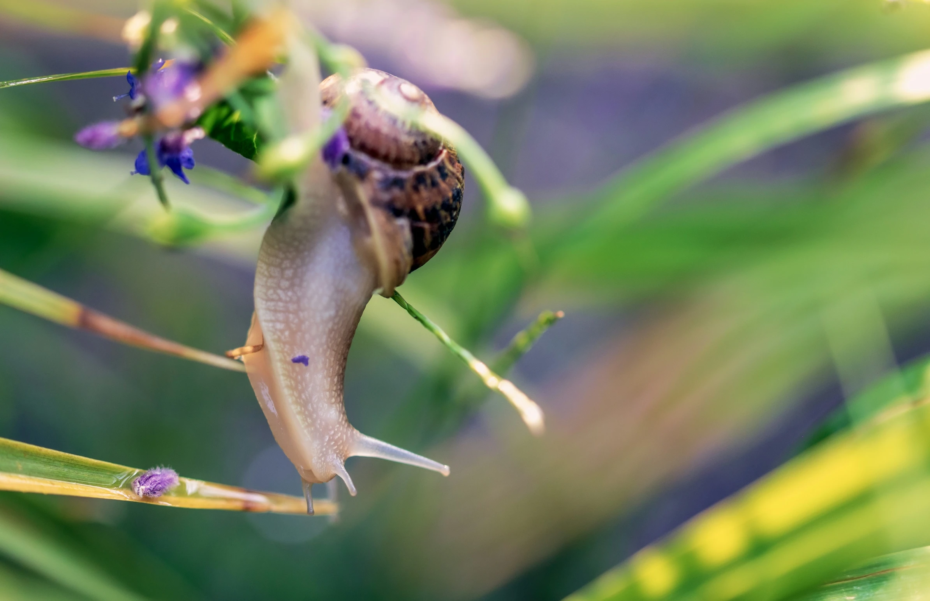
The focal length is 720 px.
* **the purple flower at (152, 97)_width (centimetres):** 1.3
